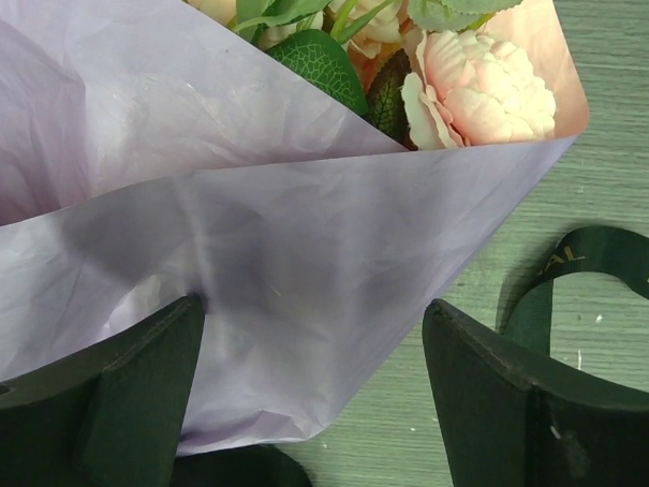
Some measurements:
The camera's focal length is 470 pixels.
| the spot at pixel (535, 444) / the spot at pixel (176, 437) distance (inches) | 4 |
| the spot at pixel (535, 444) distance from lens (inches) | 3 |
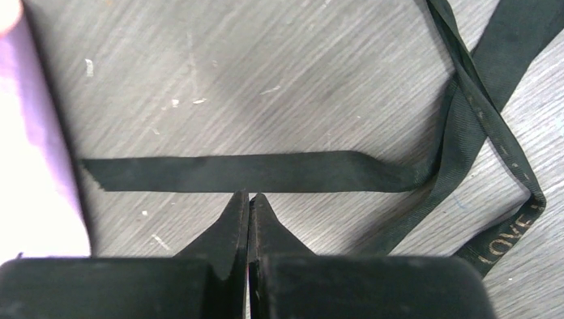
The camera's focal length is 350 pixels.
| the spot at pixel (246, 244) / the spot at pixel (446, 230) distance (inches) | 6 |
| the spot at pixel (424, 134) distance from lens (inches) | 8 |
